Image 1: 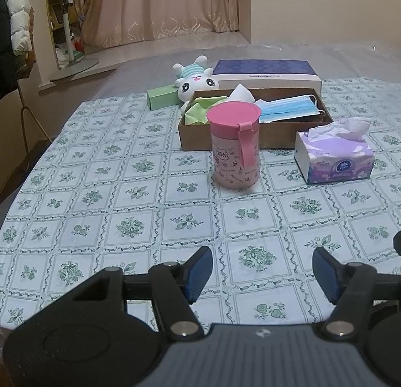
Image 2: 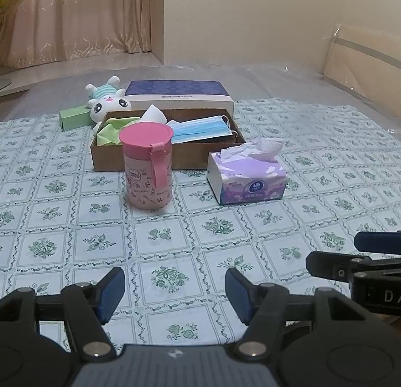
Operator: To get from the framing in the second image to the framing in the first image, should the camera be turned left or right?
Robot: Left
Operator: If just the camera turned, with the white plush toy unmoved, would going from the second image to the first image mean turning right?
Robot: No
